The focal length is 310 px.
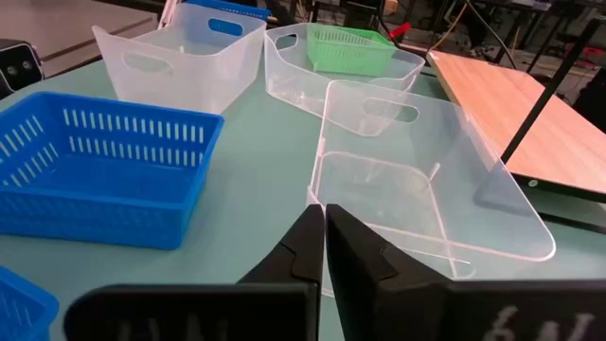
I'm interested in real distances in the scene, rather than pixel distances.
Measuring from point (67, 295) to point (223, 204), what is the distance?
13.0 centimetres

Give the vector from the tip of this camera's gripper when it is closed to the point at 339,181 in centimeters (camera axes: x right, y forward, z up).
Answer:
(2.6, 20.9, 0.7)

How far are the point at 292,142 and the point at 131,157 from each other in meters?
0.18

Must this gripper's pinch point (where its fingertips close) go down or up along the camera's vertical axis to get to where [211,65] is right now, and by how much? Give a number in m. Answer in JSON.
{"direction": "up", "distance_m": 0.125}

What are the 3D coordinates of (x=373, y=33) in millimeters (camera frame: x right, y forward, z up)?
(138, 614, 271)

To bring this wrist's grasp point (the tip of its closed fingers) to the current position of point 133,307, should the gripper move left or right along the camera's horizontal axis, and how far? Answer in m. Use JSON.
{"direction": "left", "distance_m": 0.030}

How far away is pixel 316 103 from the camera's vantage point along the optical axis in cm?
43.5

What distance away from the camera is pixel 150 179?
288mm

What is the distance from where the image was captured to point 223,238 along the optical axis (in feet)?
0.86

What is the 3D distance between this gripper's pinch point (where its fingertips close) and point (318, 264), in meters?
0.04

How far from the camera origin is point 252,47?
42.5 centimetres

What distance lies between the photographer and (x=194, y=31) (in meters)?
0.53

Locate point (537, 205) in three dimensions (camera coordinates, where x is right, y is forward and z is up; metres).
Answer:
(0.269, 0.354, -0.040)

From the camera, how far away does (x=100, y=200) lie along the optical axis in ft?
0.67

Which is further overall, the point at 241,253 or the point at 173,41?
the point at 173,41

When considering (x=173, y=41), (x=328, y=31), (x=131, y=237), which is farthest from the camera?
(x=328, y=31)

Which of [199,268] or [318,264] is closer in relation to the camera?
[318,264]

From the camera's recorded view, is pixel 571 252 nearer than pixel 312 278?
No

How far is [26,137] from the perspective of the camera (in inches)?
9.69

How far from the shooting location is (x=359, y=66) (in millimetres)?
544

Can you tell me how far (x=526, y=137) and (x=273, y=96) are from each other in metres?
0.35

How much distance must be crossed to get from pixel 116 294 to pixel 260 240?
23.8 cm

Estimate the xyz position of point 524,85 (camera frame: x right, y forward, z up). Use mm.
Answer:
(424, 590, 162)

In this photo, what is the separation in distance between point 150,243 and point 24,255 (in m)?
0.08

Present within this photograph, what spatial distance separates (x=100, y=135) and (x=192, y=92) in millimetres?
98

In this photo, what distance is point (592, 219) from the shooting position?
13.64 inches

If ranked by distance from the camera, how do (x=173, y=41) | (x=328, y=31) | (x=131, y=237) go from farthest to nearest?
(x=328, y=31)
(x=173, y=41)
(x=131, y=237)
